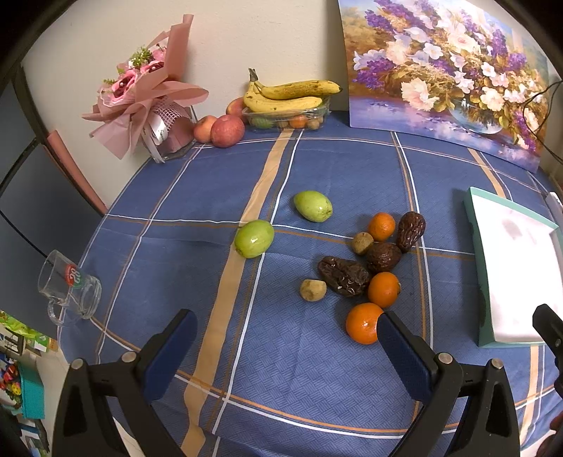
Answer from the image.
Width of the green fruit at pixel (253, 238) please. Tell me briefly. About 0.051 m, judging by the image.
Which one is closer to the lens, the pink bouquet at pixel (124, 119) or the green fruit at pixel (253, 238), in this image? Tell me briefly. That's the green fruit.
